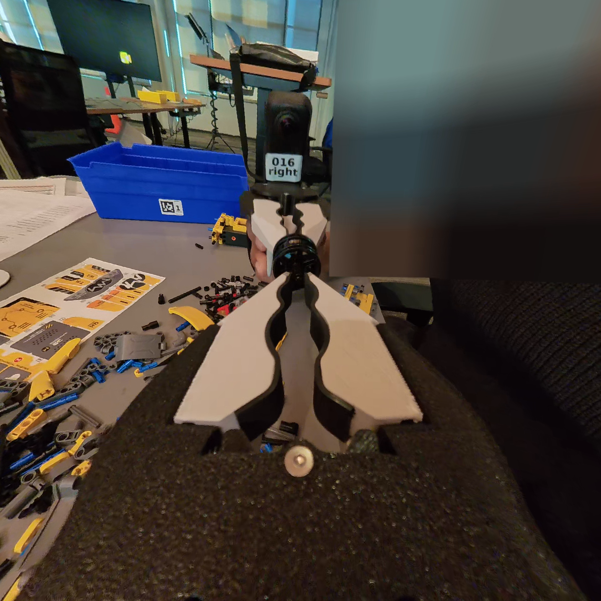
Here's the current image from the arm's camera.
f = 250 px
- Please report the distance between the lens and the point at (70, 189). Round it.
- approximately 57 centimeters
- If I drew a straight line from the point at (96, 179) to the point at (367, 304), how long would it be? Round it.
- approximately 50 centimeters
- Measure the straight-line distance from the point at (164, 4) to the point at (70, 189). Round it.
- approximately 720 centimeters
